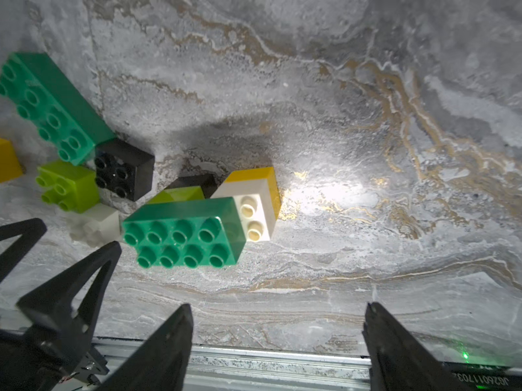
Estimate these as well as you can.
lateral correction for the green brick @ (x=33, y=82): left
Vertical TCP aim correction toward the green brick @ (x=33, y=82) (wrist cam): up
